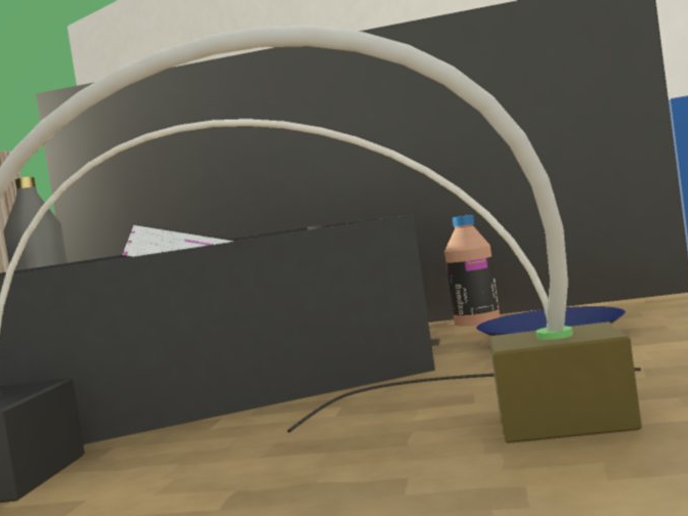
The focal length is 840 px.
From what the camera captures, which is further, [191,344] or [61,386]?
[191,344]

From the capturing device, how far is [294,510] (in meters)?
0.533

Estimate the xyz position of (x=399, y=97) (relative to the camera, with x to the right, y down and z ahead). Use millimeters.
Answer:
(98, -280, 1477)

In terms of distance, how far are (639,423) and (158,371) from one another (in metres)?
0.449

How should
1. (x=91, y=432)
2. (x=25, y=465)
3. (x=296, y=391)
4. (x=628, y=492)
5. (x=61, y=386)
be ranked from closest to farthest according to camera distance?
(x=628, y=492), (x=25, y=465), (x=61, y=386), (x=91, y=432), (x=296, y=391)

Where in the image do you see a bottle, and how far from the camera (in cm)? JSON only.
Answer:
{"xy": [470, 274], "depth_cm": 118.5}

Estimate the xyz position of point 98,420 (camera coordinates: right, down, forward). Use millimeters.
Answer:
(-234, 155, 803)

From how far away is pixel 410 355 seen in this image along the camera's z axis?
90.3 centimetres

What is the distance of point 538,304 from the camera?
1459mm

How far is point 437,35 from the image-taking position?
145.6cm

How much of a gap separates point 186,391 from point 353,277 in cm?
20.6

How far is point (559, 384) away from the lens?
60.2 cm

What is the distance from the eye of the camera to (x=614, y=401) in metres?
0.597

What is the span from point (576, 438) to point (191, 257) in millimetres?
411

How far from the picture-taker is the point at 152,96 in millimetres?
1565

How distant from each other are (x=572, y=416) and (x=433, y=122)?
935 millimetres

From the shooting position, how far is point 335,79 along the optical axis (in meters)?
1.496

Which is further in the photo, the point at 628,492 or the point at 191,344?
the point at 191,344
